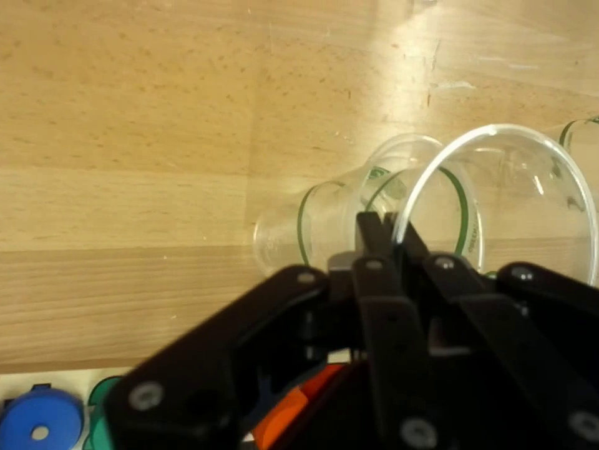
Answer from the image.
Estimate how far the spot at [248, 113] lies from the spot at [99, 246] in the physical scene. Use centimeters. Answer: approx. 11.2 cm
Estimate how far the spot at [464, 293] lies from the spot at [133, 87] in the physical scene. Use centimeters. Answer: approx. 21.1 cm
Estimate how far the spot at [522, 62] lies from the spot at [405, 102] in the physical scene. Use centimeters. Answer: approx. 11.5 cm
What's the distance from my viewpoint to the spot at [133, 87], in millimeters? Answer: approx. 250 mm
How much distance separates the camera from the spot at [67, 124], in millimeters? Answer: approx. 240 mm
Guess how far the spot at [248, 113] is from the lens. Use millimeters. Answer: approx. 273 mm
